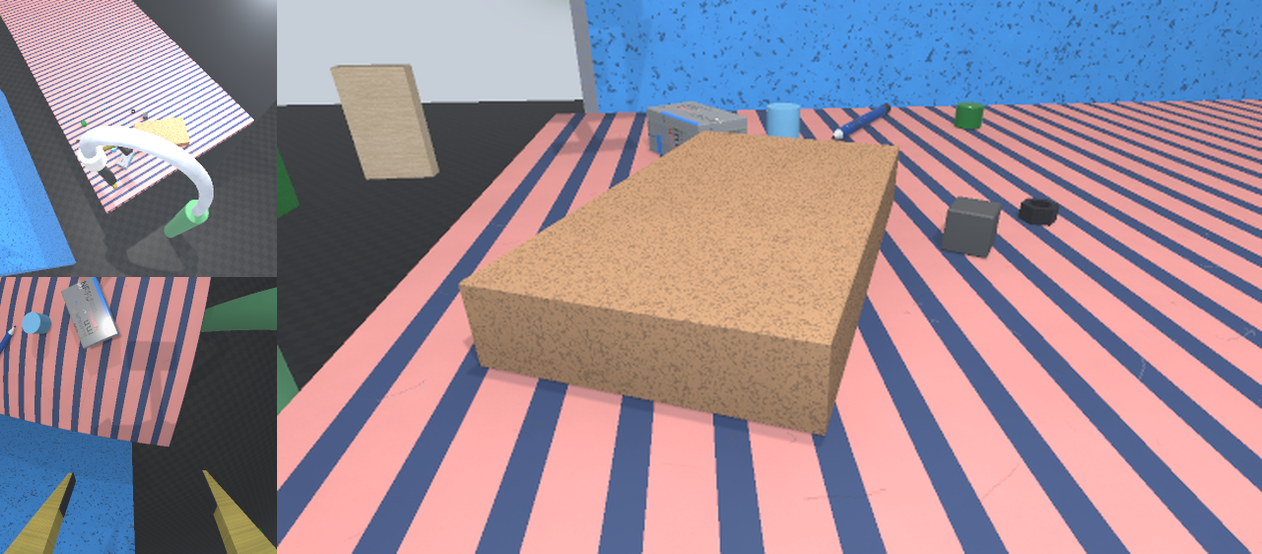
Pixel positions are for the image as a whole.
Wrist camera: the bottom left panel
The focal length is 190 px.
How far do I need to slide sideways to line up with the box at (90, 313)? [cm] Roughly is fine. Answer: 5 cm to the left.
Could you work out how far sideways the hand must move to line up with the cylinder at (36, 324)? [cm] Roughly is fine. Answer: 12 cm to the left.
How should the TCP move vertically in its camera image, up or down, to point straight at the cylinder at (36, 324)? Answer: Up.
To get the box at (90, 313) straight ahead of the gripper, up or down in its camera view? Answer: Up.
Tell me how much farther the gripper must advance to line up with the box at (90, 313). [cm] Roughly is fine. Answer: 12 cm.
